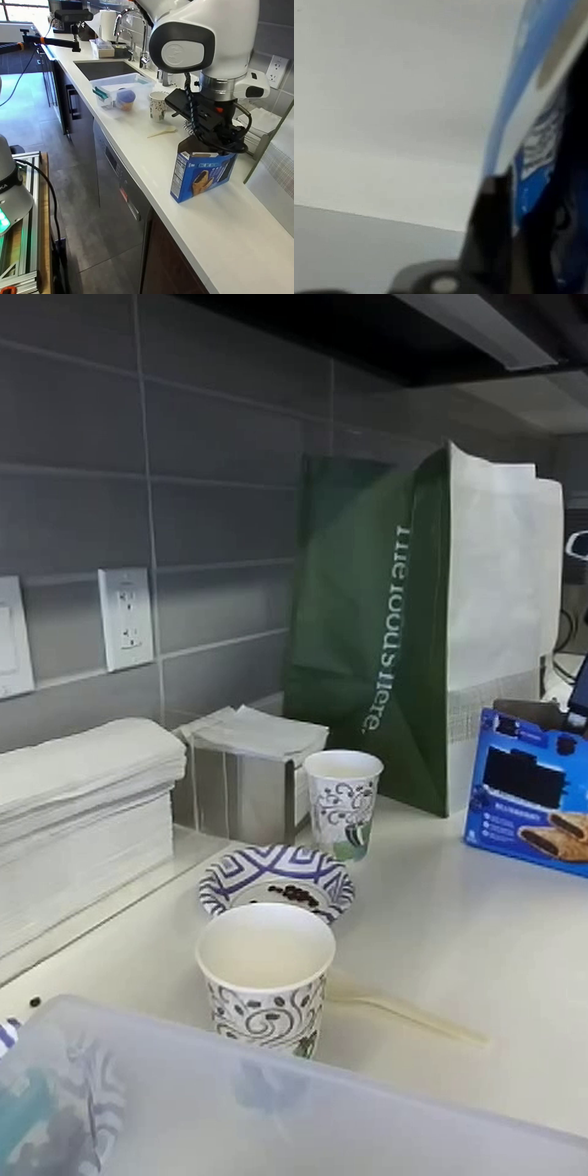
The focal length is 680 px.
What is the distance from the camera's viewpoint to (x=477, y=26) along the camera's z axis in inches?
11.22

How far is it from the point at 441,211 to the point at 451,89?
7.0cm

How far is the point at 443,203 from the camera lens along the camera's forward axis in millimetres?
341

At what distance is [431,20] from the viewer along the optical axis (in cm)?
28.6

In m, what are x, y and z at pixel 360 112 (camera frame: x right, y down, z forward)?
(-0.035, -0.015, 0.316)

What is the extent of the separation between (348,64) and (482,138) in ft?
0.219

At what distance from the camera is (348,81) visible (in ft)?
1.007

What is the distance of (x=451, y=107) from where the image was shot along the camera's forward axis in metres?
0.309

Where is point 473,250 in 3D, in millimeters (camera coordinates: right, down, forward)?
(6, 20, 131)

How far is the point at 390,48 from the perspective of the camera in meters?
0.296

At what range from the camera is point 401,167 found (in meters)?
0.331

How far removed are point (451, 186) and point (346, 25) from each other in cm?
9.2

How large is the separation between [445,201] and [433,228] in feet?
0.061

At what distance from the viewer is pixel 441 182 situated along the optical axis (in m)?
0.333

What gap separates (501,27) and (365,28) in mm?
56

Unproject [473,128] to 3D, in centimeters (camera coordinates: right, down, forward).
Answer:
(1.5, -0.9, 31.4)

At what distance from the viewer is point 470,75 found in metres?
0.298
